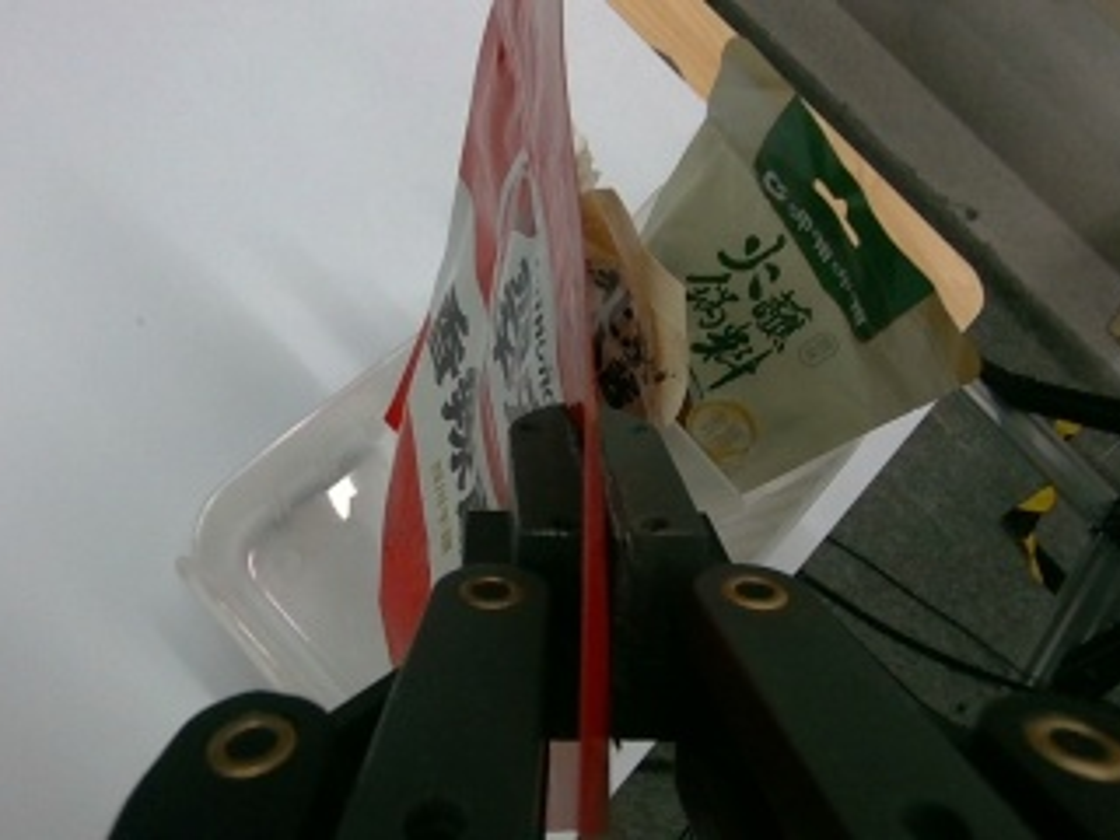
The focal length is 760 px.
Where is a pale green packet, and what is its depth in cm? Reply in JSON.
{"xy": [827, 344], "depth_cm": 26.9}
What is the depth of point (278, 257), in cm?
34.8
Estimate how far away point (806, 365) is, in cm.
27.8
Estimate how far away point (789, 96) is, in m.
0.227
